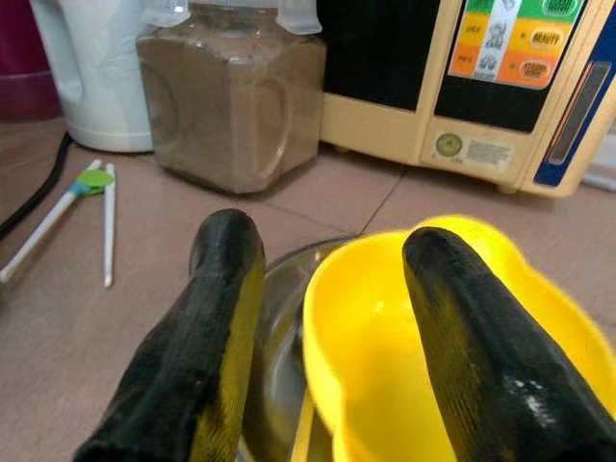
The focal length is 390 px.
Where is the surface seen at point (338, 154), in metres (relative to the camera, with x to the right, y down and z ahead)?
(0.029, -0.074, 0.380)

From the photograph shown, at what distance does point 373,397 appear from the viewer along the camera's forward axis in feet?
0.538

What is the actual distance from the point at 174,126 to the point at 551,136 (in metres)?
0.278

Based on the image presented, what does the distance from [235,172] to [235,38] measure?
0.295ft

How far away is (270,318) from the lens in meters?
0.213

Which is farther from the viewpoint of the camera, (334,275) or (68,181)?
(68,181)

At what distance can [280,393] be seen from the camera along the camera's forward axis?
173mm

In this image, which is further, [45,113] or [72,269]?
[45,113]

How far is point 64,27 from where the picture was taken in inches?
11.83

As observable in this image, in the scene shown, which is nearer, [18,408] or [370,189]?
[18,408]

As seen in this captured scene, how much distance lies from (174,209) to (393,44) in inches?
8.11

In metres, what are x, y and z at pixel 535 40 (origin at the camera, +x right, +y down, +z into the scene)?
(0.152, -0.126, 0.255)

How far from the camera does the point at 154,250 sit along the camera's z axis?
24.9 cm

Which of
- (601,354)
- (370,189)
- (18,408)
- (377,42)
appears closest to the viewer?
(601,354)

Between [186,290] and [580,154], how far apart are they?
1.025 ft

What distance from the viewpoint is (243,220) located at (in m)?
0.104

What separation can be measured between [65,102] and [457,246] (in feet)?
1.199

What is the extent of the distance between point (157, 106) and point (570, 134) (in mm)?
303

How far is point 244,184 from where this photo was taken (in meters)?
0.290

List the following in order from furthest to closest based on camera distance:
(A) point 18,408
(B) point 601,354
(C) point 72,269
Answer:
1. (C) point 72,269
2. (A) point 18,408
3. (B) point 601,354

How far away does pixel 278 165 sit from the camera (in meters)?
0.299

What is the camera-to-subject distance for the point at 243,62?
0.243m

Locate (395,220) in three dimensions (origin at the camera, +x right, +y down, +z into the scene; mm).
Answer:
(67, -7, 297)
